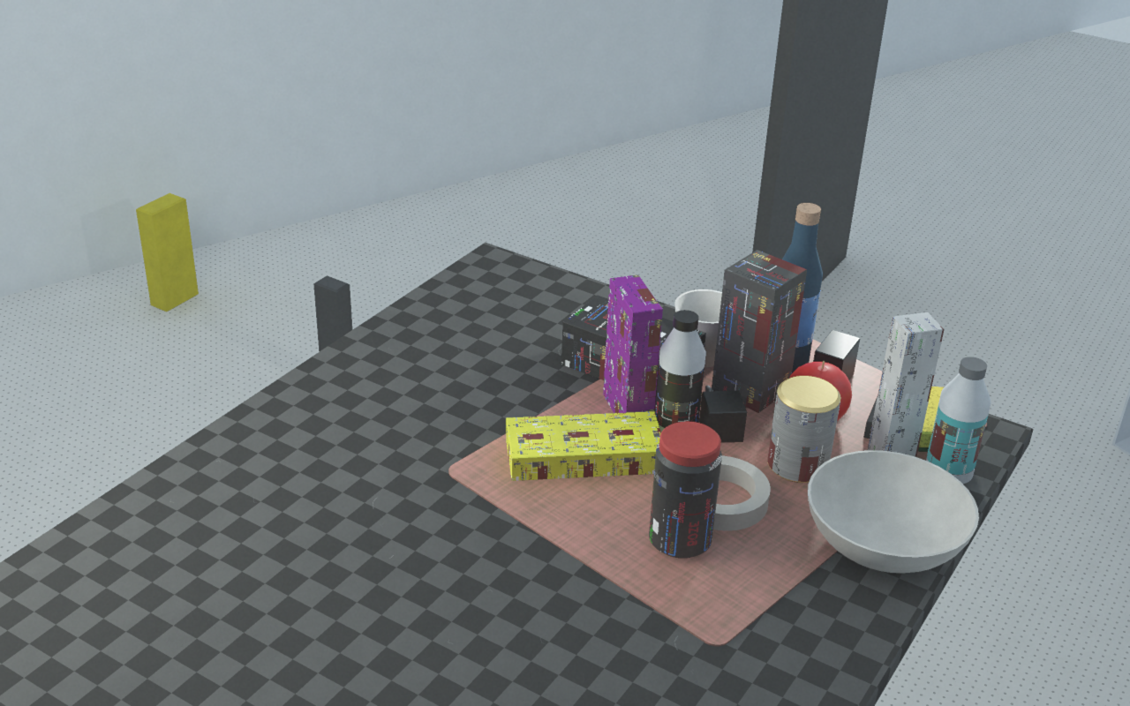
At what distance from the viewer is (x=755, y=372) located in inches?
67.27

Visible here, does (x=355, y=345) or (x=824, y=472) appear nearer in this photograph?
(x=824, y=472)

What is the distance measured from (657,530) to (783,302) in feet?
1.171

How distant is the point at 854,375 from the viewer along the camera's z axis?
1.815m

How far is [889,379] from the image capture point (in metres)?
1.590

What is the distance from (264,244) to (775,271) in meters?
2.463

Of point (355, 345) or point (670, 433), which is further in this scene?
point (355, 345)

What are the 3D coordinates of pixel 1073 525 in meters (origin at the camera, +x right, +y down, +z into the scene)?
(1.098, 0.373, 2.915)

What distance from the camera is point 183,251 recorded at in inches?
138.09

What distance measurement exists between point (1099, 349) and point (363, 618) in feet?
8.792

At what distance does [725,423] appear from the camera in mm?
1660

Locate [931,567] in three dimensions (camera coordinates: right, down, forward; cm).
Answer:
(39.2, 22.9, 144.1)

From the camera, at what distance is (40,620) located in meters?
1.384

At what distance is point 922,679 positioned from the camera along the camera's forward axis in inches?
99.27

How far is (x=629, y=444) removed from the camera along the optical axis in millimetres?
1610

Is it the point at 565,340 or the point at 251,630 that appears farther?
the point at 565,340

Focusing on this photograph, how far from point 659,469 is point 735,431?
0.251m
